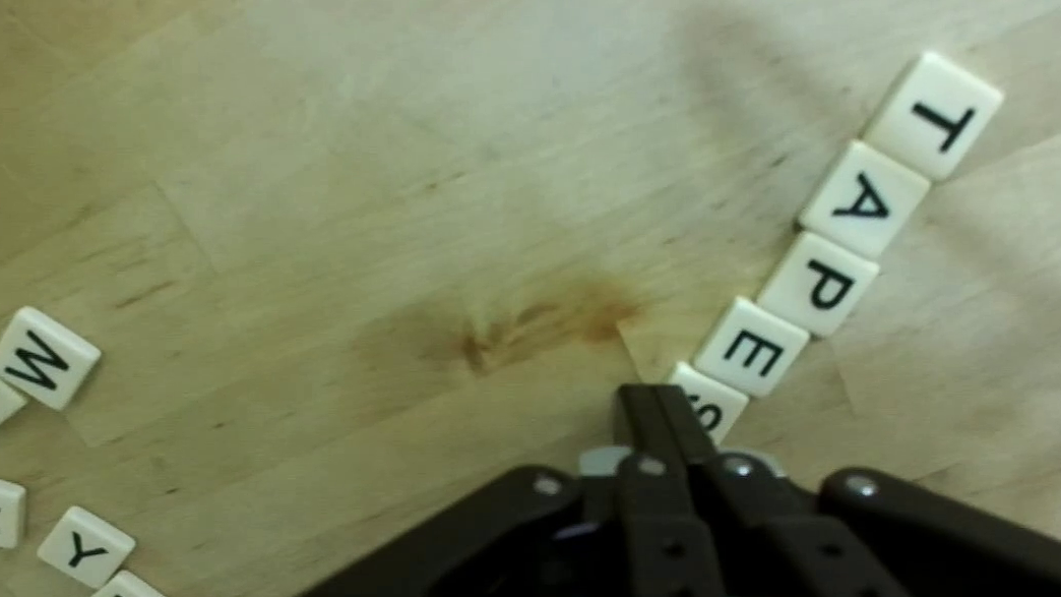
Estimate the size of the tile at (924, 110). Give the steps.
Real size ≈ 2.0 cm
Endpoints: (892, 89), (973, 143)
Apparent size = √((973 − 892)² + (143 − 89)²) = 97 px
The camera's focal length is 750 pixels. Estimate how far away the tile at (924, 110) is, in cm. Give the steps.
Distance = focal length × real size / apparent size = 750 × 2.0 / 97 = 15.5 cm
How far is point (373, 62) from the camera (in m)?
0.144
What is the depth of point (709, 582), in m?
0.091
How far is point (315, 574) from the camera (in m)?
0.201
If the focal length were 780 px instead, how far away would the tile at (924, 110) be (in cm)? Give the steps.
Distance = focal length × real size / apparent size = 780 × 2.0 / 97 = 16.1 cm
